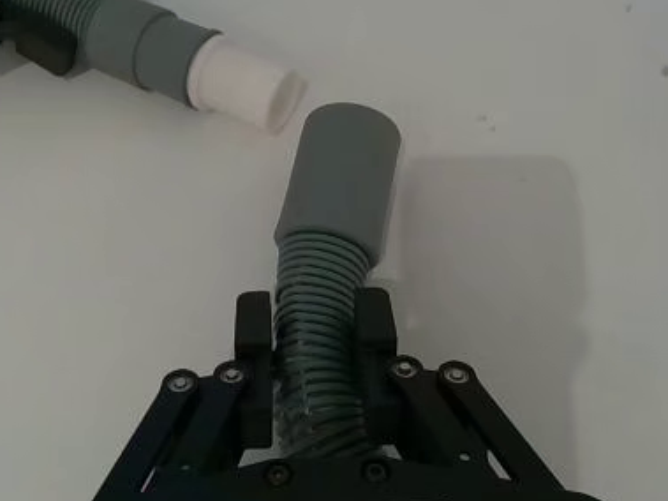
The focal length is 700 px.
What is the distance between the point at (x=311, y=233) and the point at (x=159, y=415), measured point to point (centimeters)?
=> 5.7 centimeters.
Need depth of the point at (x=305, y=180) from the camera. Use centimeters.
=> 17.6 centimeters.
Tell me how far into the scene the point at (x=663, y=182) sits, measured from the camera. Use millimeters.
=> 177 millimeters.
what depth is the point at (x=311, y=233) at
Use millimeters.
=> 171 millimeters.
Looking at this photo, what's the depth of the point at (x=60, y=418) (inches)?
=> 6.6 inches.
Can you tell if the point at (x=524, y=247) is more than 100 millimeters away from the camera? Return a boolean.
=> True
